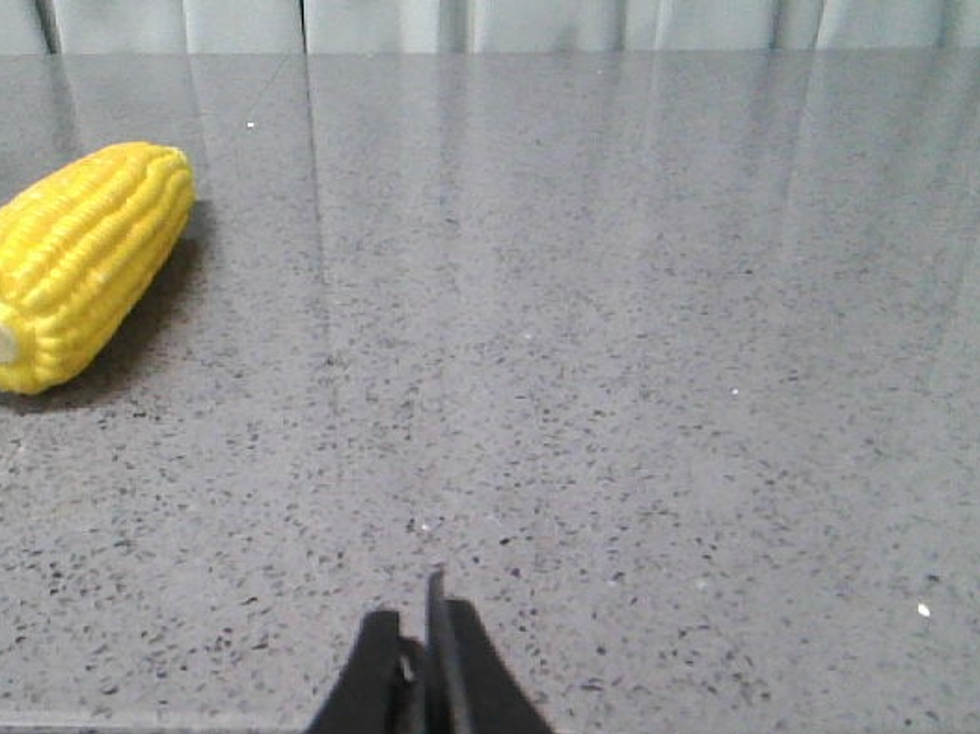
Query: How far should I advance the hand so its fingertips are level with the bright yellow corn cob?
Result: approx. 6.2 inches
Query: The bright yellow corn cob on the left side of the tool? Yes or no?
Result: yes
